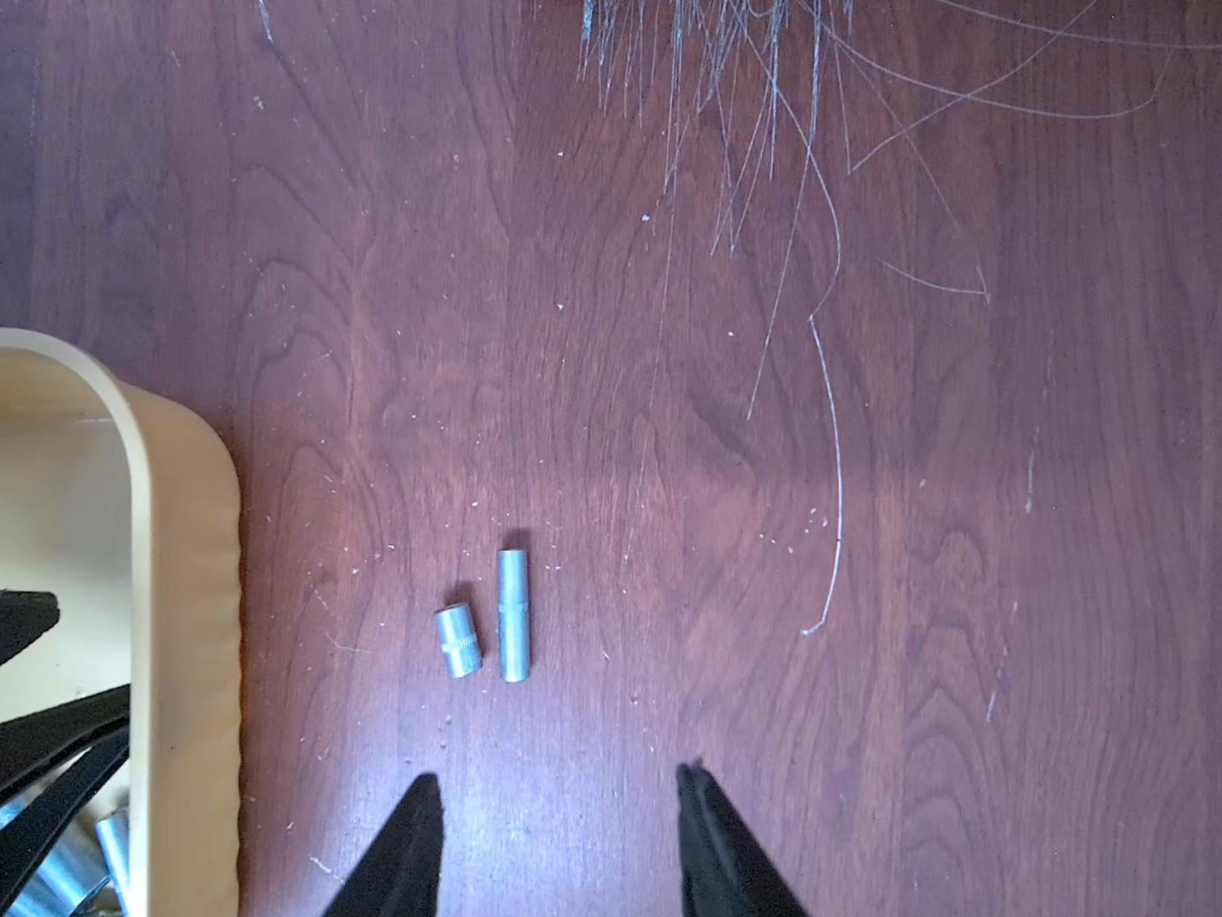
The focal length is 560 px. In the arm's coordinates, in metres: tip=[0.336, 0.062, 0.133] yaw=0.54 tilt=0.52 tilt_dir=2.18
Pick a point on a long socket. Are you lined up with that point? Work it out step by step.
Long socket: at (512, 616)
Spot straight below the gripper: (588, 650)
Error right in the picture ≈ -0.029 m
Error up in the picture ≈ 0.013 m
Picture right, in the arm's axes = (cos(yaw), sin(yaw)) = (cos(0.54), sin(0.54)) = (0.858, 0.514)
Picture up, in the arm's axes = (-sin(yaw), cos(yaw)) = (-0.514, 0.858)
Move = error right × picture right + error up × picture up = -0.029 × (0.858, 0.514) + 0.013 × (-0.514, 0.858) = (-0.032, -0.004) m
Goal = tip + move = (0.336, 0.062) + (-0.032, -0.004) = (0.304, 0.058) m
Distance to move = √((-0.032)² + (-0.004)²) = 0.032 m
Lined up (within 0.02 m)? 0.032 ≥ 0.02, so no
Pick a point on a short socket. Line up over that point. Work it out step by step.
Short socket: at (460, 641)
Spot straight below the gripper: (588, 650)
Error right in the picture ≈ -0.048 m
Error up in the picture ≈ 0.004 m
Picture right, in the arm's axes = (cos(yaw), sin(yaw)) = (cos(0.54), sin(0.54)) = (0.858, 0.514)
Picture up, in the arm's axes = (-sin(yaw), cos(yaw)) = (-0.514, 0.858)
Move = error right × picture right + error up × picture up = -0.048 × (0.858, 0.514) + 0.004 × (-0.514, 0.858) = (-0.043, -0.021) m
Goal = tip + move = (0.336, 0.062) + (-0.043, -0.021) = (0.293, 0.041) m
Distance to move = √((-0.043)² + (-0.021)²) = 0.048 m
Lined up before the move (within 0.02 m)? 0.048 ≥ 0.02, so no
